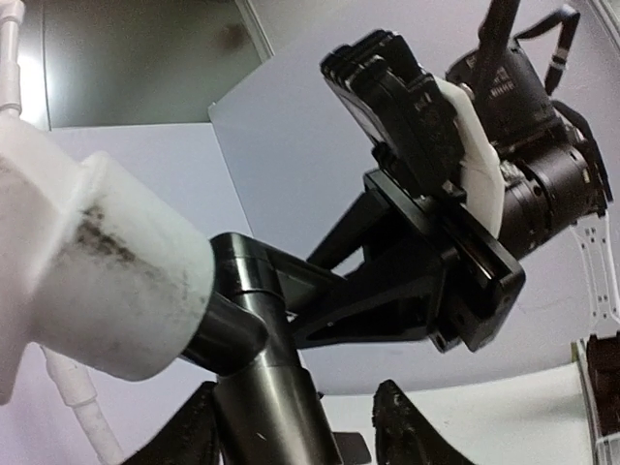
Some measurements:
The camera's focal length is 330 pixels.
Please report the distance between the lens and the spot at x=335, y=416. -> 772 mm
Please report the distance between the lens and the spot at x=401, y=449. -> 67 mm
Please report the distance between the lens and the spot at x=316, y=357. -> 939 mm
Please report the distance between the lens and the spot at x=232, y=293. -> 95 mm
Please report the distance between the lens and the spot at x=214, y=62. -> 1151 mm
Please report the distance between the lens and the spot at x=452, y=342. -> 143 mm
